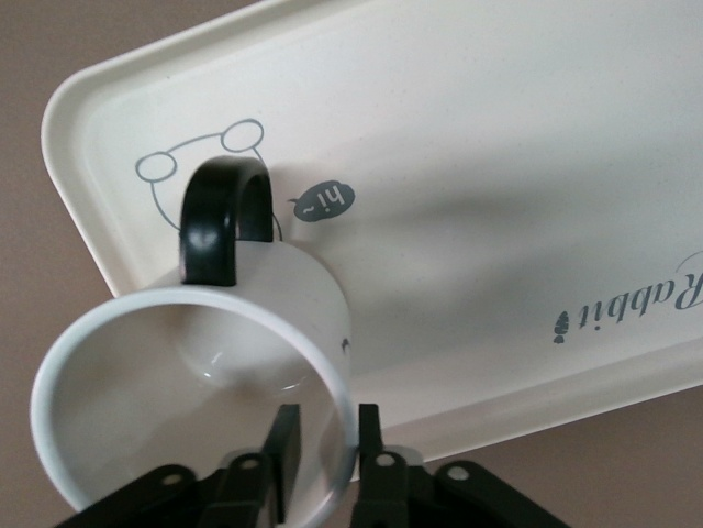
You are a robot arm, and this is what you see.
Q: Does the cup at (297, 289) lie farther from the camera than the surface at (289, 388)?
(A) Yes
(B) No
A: B
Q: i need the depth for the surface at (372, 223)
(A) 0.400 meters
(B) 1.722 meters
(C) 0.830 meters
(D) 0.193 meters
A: D
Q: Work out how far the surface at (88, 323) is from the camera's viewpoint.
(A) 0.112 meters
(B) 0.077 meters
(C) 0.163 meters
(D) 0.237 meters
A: A
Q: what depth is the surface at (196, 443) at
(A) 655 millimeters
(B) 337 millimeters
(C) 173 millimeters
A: C
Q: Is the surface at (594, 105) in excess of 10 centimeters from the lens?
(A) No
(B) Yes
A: B
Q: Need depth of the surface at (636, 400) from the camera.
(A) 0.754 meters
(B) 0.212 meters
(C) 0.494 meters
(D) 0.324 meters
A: B
